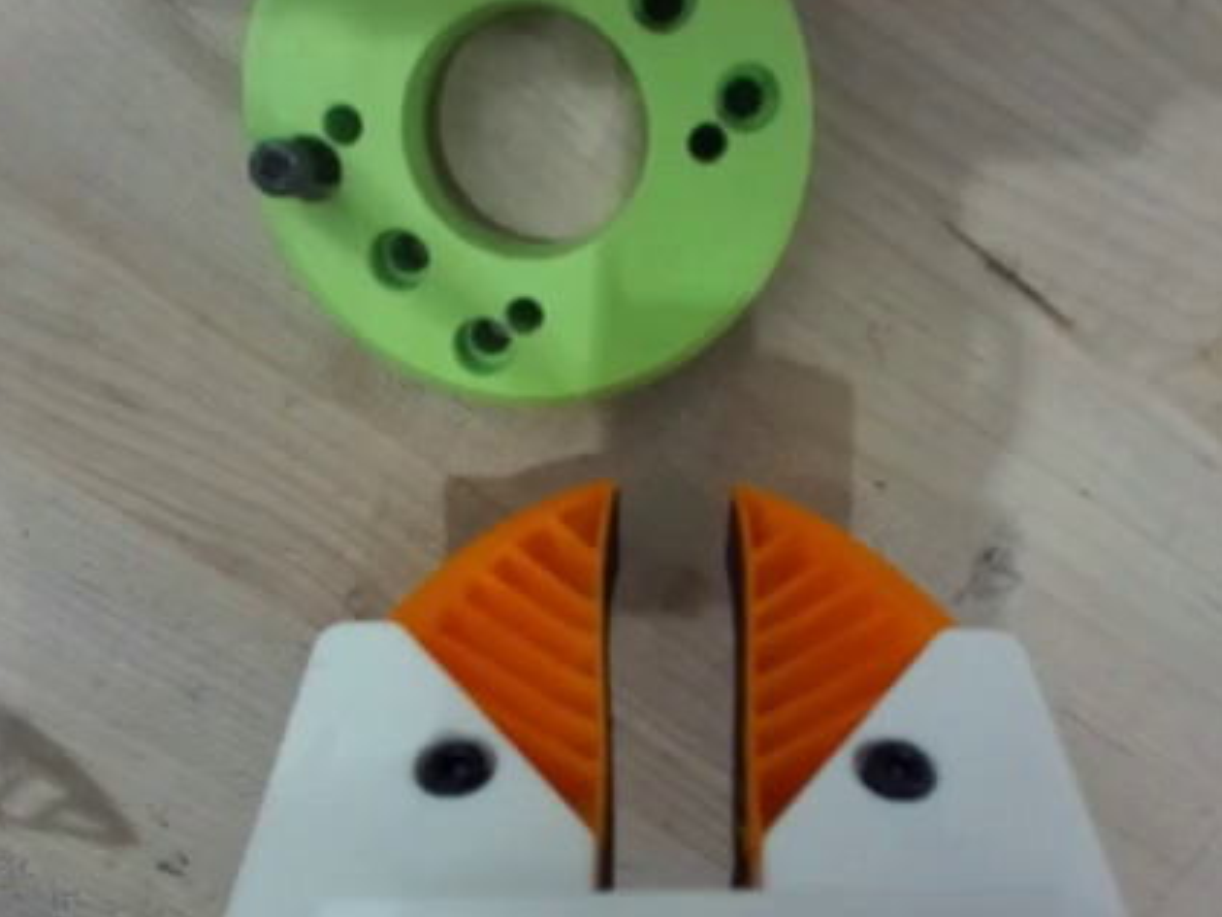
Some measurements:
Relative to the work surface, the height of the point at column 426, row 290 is 19 mm.
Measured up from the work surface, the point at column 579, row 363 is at 19 mm.
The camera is 192 mm above the work surface.
